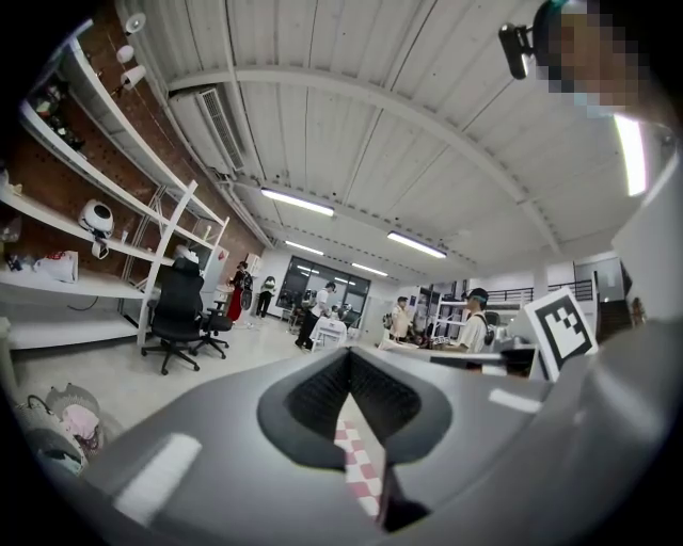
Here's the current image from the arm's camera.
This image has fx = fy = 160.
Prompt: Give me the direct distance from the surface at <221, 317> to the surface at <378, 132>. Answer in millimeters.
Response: roughly 3091 millimeters

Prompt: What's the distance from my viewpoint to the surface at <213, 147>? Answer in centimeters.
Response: roughly 142.0 centimeters

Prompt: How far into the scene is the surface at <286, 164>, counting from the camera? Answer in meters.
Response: roughly 2.058 meters

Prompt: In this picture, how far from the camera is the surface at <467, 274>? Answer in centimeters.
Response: roughly 377.3 centimeters

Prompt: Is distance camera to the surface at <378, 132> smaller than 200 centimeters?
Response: yes

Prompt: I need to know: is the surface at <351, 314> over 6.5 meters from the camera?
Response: no

